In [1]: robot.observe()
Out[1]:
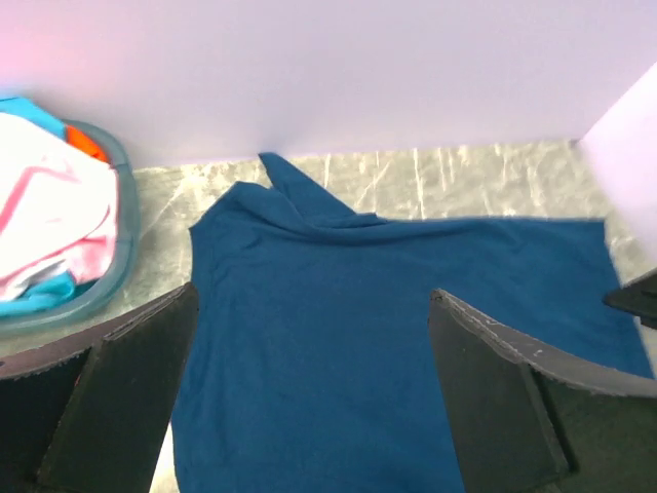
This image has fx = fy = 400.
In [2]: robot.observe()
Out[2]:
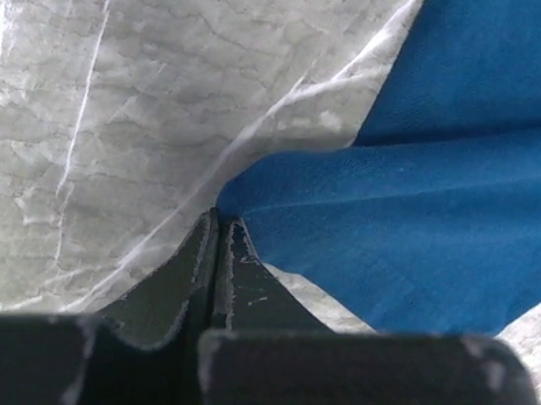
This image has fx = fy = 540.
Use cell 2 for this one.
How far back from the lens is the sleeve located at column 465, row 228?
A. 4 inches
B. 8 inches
B. 8 inches
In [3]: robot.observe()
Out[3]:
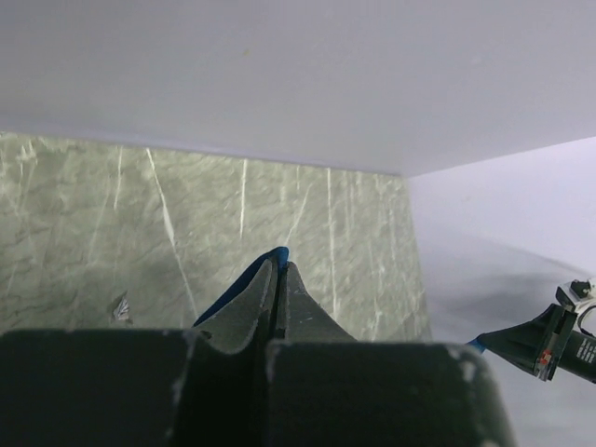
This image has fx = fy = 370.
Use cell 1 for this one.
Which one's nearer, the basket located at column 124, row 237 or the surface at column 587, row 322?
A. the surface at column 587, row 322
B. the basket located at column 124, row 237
B. the basket located at column 124, row 237
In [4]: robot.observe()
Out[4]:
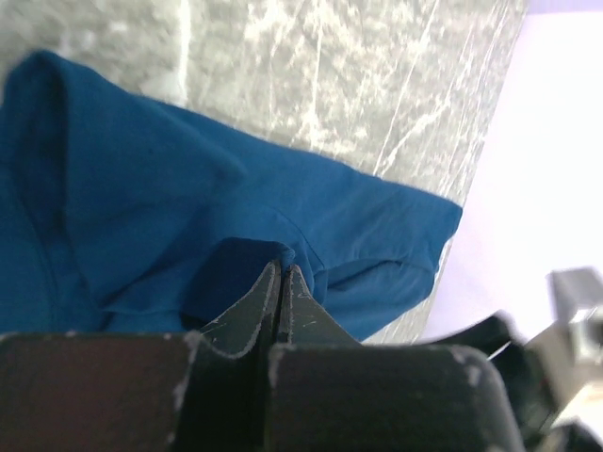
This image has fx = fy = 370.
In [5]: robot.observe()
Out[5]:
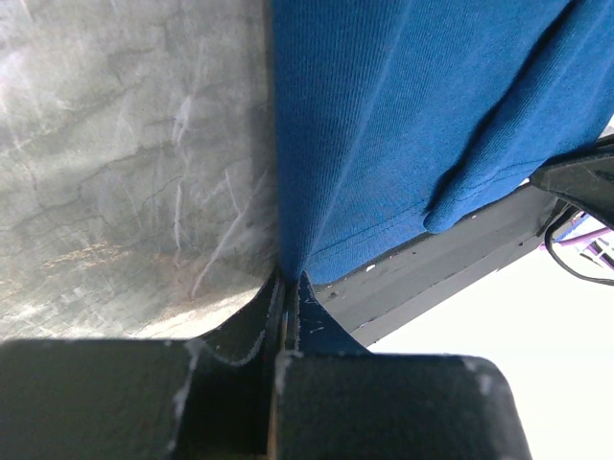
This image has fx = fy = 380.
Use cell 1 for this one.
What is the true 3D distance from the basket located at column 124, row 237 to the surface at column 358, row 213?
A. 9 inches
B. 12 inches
B. 12 inches
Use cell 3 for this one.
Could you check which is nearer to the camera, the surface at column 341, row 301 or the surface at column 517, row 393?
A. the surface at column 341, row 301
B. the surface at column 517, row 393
A. the surface at column 341, row 301
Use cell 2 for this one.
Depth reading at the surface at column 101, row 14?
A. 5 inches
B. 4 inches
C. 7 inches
A. 5 inches
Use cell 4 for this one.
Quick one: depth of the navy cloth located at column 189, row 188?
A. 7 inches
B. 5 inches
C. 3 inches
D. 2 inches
A. 7 inches
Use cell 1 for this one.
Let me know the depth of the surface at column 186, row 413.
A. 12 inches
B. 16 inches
B. 16 inches
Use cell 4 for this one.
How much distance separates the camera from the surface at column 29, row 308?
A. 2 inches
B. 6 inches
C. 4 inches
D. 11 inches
B. 6 inches
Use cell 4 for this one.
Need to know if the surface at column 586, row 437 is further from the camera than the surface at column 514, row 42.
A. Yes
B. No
B. No
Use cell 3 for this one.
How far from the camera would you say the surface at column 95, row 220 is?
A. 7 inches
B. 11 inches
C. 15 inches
A. 7 inches
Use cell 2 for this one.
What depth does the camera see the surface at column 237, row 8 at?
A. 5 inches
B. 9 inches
A. 5 inches
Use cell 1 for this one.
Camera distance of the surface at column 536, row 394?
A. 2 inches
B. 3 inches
B. 3 inches
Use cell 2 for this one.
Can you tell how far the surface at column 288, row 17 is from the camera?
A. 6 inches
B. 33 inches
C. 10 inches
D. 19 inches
A. 6 inches
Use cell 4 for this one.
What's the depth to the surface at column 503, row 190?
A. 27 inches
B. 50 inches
A. 27 inches
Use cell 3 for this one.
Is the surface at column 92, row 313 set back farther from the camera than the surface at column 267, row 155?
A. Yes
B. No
B. No
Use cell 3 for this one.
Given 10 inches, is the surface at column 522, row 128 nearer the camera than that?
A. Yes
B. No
B. No
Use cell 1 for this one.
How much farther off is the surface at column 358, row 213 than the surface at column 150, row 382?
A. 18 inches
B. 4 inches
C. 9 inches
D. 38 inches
A. 18 inches
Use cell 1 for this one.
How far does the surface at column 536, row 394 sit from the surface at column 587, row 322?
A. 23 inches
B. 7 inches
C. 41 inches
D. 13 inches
A. 23 inches
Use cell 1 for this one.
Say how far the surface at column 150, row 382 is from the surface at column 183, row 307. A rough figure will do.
1 inch
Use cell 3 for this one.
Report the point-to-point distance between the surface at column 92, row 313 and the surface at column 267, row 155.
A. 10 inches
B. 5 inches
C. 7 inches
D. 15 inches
C. 7 inches
